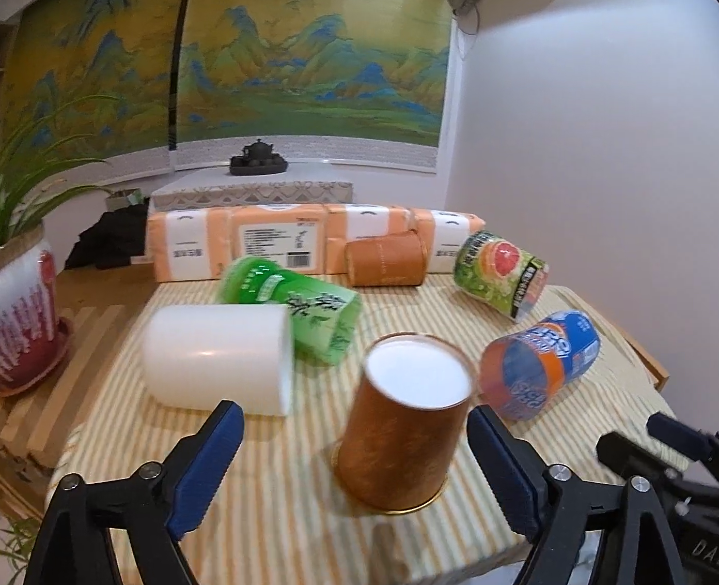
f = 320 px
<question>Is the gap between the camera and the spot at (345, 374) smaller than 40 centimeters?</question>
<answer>Yes</answer>
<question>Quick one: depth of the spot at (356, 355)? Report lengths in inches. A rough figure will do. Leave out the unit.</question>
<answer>11</answer>
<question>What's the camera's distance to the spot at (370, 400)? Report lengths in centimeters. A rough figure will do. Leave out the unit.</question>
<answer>13</answer>
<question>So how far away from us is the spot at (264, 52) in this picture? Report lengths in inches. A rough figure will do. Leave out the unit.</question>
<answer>49</answer>
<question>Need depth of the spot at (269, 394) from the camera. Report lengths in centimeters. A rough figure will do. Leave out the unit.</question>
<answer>17</answer>
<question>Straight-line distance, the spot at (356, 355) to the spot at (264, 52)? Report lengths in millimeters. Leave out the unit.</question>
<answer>1683</answer>
